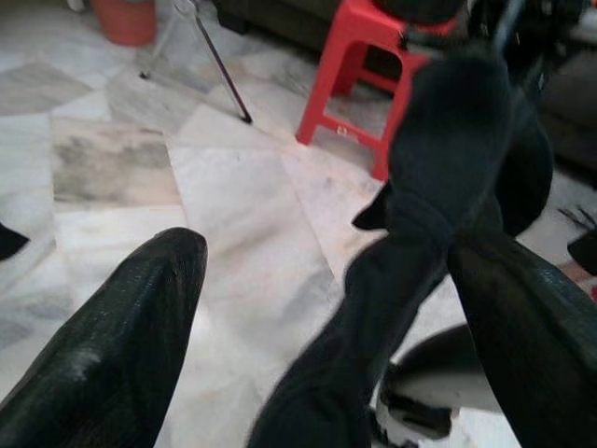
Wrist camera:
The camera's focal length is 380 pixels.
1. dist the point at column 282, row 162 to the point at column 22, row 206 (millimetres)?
697 mm
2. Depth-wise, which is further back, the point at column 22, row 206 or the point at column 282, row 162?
The point at column 282, row 162
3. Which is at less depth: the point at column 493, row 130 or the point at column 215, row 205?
The point at column 493, row 130
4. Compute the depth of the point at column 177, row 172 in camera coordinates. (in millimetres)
1080 mm
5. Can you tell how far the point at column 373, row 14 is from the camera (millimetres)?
912 mm
